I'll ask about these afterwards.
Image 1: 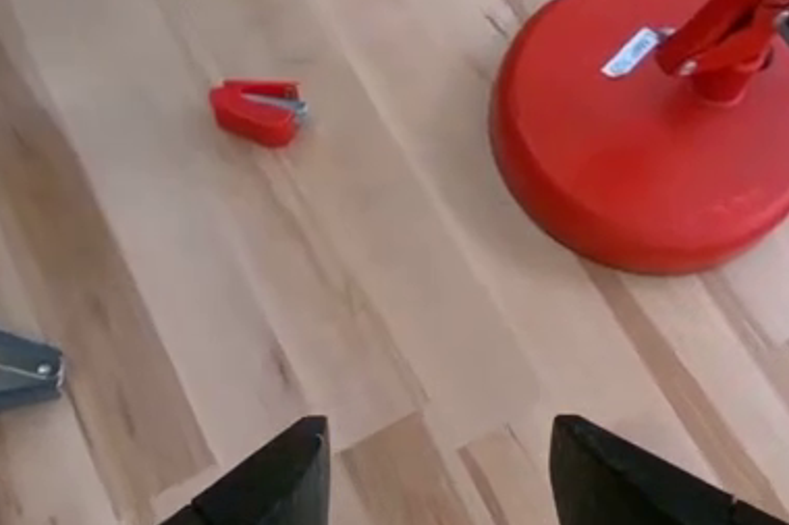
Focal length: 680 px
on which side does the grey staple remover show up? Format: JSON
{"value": "left"}

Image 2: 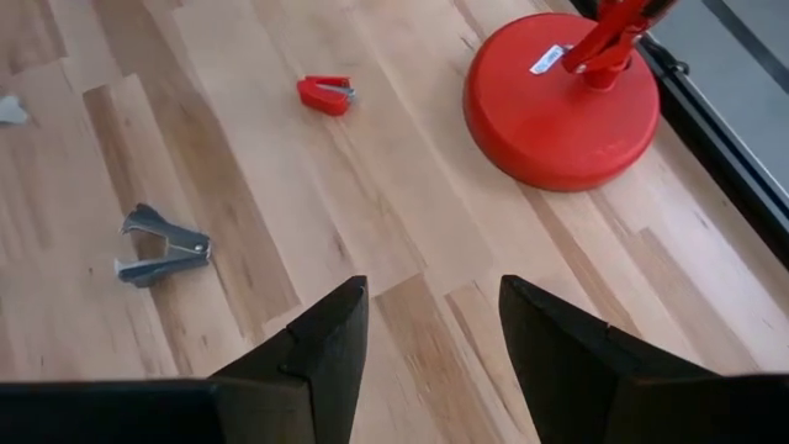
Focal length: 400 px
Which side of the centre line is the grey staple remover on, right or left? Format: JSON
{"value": "left"}

